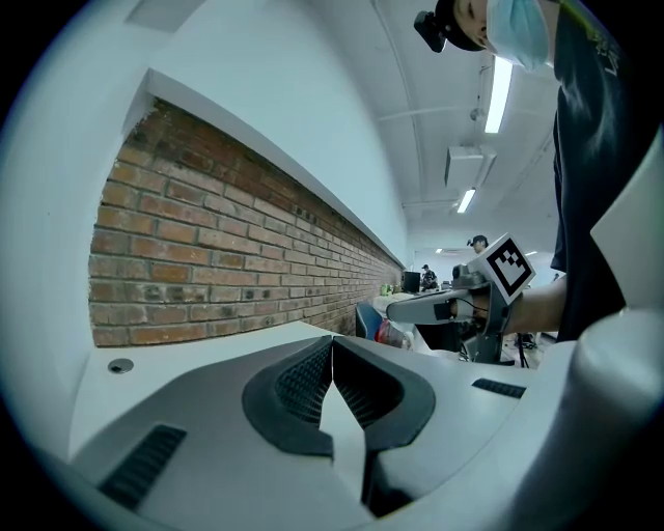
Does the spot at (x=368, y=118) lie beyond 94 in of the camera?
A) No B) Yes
A
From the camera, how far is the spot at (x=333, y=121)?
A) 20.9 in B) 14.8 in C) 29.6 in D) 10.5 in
C
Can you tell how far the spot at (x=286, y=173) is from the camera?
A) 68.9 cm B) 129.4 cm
A
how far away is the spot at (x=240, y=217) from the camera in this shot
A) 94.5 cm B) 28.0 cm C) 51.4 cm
C
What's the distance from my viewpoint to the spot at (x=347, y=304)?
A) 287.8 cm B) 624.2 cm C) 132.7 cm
C
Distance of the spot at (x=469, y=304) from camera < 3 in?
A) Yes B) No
B
